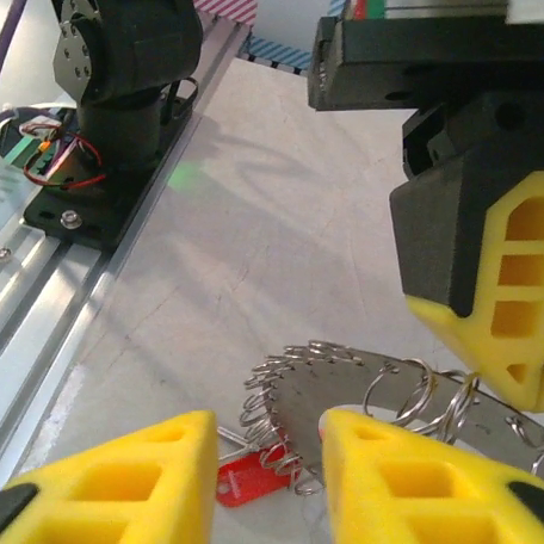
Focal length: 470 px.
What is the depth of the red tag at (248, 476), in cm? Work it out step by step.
Real size ≈ 2.2 cm
Endpoints: (241, 458), (258, 498)
Size in pixels = √((258 - 241)² + (498 - 458)²) = 43 px
Distance = focal length × real size / size in pixels = 470 × 2.2 / 43 = 24.0 cm
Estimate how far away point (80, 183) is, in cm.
34.8
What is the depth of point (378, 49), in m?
0.088
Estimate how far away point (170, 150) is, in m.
0.410
